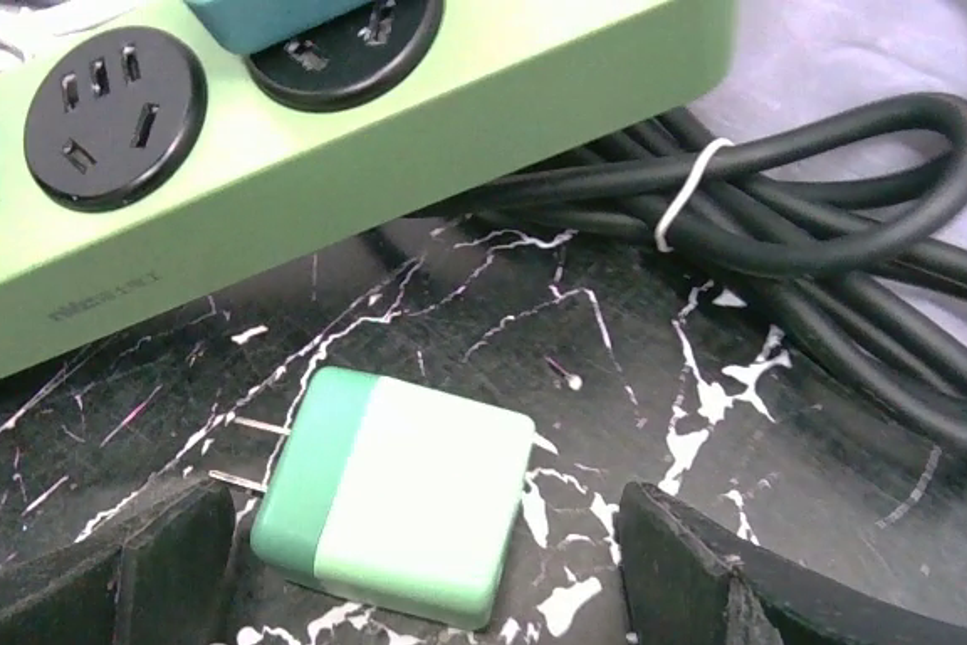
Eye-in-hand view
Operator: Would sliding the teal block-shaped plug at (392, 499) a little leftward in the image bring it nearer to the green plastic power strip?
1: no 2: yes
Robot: 1: no
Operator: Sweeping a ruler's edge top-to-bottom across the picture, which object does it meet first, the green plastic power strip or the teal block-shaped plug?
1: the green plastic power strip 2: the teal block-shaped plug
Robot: 1: the green plastic power strip
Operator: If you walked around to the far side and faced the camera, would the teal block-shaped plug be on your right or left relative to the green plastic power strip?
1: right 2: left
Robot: 1: right
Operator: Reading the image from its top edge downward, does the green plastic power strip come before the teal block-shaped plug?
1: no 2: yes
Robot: 2: yes
